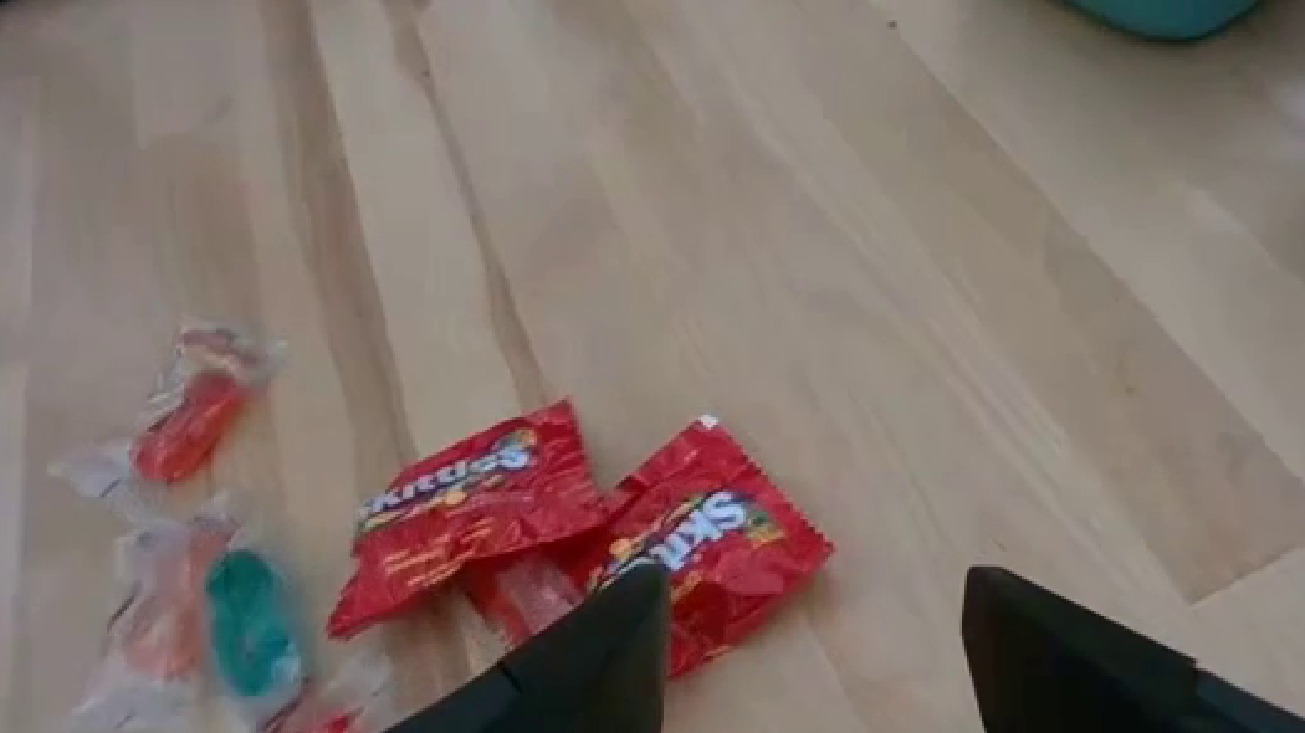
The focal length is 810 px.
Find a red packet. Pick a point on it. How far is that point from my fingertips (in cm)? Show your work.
Where the fingertips would meet: pixel (827, 592), depth ~ 10.9 cm
Red packet: pixel (485, 500), depth ~ 23.5 cm
Forward = object depth - fingertip depth = 23.5 - 10.9 = 12.6 cm
Right of the fingertips ~ -8.8 cm
Down from the fingertips ~ -0.5 cm
Straight-line distance = sqrt(forward**2 + right**2 + down**2) = sqrt(12.6**2 + (-8.8)**2 + (-0.5)**2) = 15.4 cm
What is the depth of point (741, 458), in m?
0.240
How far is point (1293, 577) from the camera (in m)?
0.211
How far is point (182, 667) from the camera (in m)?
0.239
